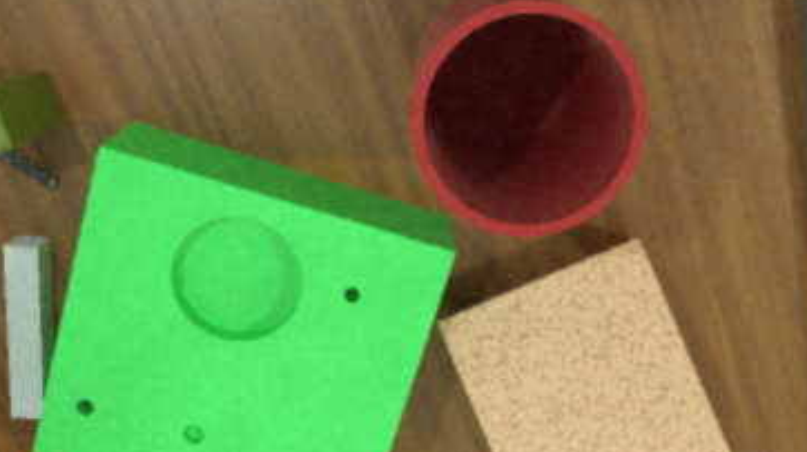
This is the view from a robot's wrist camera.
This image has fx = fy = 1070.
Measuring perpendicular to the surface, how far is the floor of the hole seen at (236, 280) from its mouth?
0.4 inches
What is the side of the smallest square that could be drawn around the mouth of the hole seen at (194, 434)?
0.3 inches
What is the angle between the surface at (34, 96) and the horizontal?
90 degrees
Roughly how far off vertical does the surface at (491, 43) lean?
90 degrees
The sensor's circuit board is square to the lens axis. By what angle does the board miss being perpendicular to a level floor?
75 degrees
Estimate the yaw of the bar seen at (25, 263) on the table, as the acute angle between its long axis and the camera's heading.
3 degrees
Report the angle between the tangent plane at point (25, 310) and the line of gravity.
90 degrees
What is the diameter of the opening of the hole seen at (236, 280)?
1.8 inches
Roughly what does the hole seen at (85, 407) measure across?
0.3 inches
